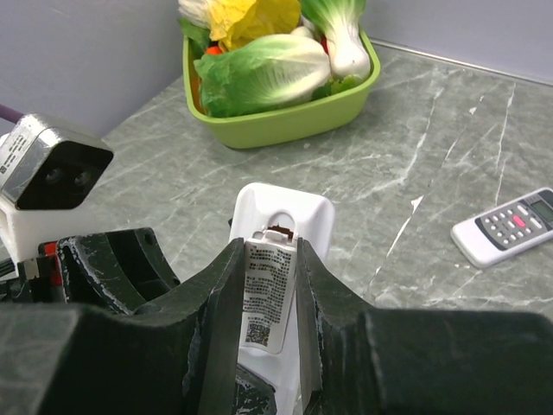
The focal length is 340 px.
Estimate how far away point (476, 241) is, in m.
0.366
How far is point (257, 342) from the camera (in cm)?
15.5
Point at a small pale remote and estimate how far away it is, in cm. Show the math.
Location: (492, 237)
Opposite edges: (499, 207), (518, 253)
Apparent span = √((518 − 499)² + (253 − 207)²) = 50 px
Physical span ≈ 5.6 cm
Distance from the camera = focal length × physical span ÷ apparent span = 340 × 5.6 ÷ 50 = 38.1 cm
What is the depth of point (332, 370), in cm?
5.4
